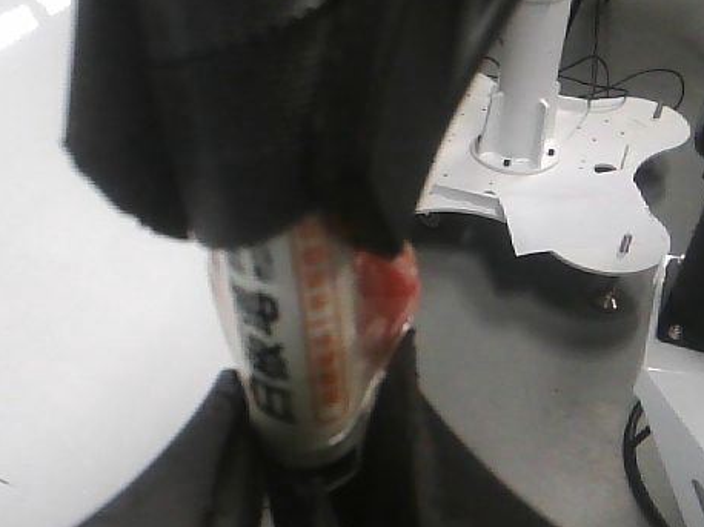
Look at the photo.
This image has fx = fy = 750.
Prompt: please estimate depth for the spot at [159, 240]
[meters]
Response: Depth: 0.450 m.

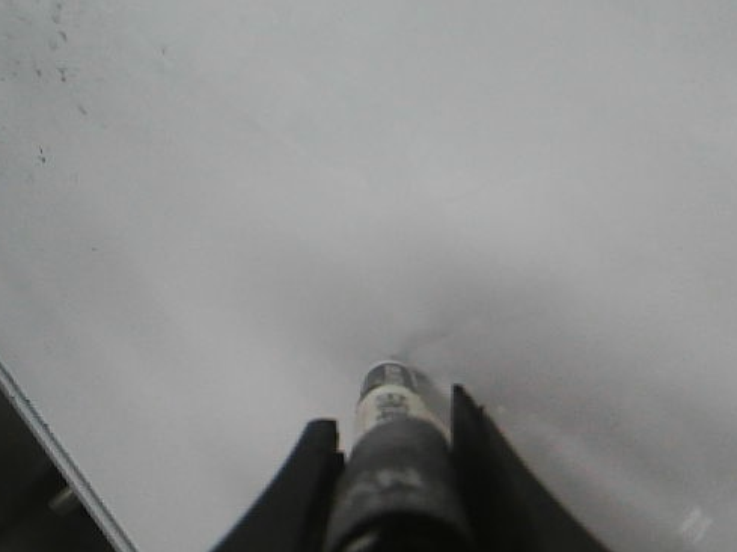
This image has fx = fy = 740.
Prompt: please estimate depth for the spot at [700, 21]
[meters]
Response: Depth: 0.145 m.

